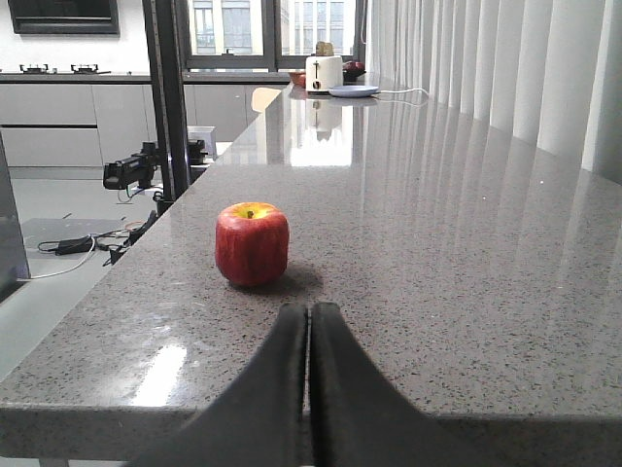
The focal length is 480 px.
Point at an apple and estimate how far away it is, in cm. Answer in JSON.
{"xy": [251, 229], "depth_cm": 39.4}
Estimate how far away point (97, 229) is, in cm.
308.5
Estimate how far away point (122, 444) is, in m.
0.286
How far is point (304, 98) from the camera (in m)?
2.079
